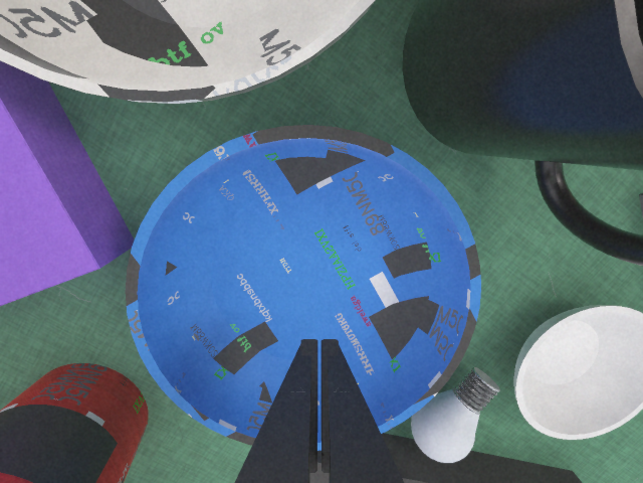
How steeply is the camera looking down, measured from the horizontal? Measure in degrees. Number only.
74
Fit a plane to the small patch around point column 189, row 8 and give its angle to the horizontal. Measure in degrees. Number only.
0
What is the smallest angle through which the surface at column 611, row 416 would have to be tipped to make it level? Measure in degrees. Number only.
67
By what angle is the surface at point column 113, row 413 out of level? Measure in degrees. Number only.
86
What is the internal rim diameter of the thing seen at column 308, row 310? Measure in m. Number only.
0.14
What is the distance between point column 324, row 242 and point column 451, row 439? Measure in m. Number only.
0.12
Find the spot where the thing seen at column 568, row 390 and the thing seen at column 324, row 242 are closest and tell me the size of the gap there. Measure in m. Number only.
0.04
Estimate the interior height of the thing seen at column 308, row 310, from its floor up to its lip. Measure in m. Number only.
0.03
